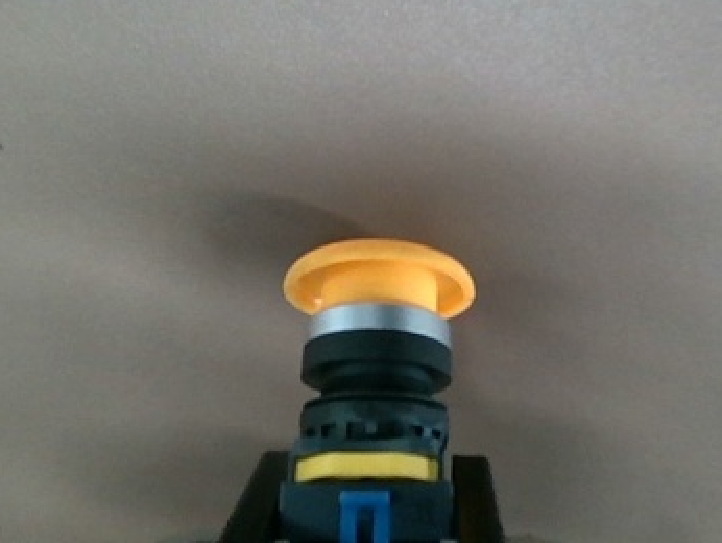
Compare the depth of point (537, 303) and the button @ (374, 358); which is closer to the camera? The button @ (374, 358).
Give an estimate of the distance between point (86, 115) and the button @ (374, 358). About 9 cm.
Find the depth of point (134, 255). About 18 cm.
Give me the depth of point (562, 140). About 17 cm.
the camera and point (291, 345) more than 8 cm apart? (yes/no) Yes.
